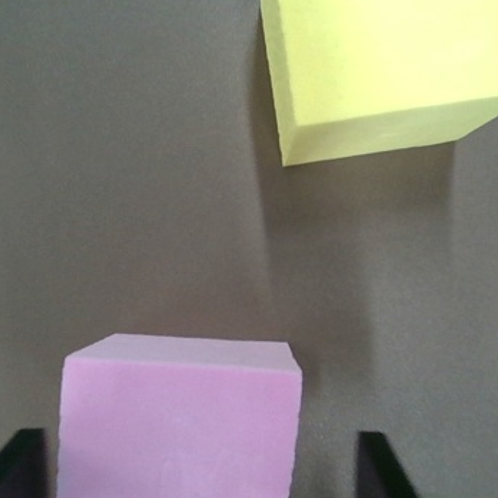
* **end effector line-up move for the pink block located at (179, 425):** Left by 0.1 in, up by 0.9 in.
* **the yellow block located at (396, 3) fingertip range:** 5.4 in.
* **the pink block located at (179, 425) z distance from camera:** 5.4 in.
